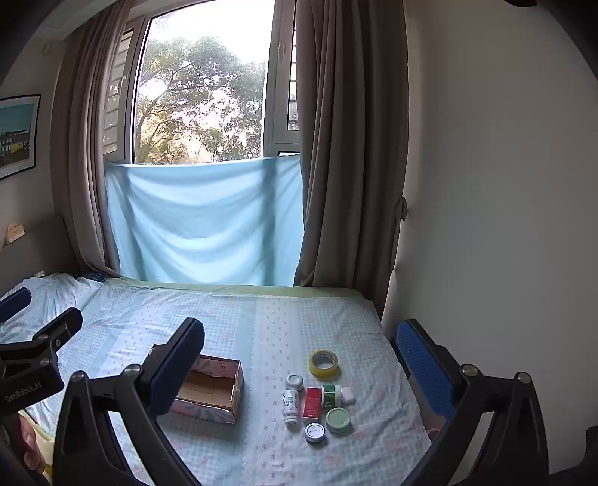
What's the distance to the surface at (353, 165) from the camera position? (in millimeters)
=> 904
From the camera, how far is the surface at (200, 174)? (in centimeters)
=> 109
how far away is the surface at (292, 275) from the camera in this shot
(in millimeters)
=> 1356
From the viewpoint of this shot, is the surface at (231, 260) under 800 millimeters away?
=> No.
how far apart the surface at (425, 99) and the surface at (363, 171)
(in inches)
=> 18
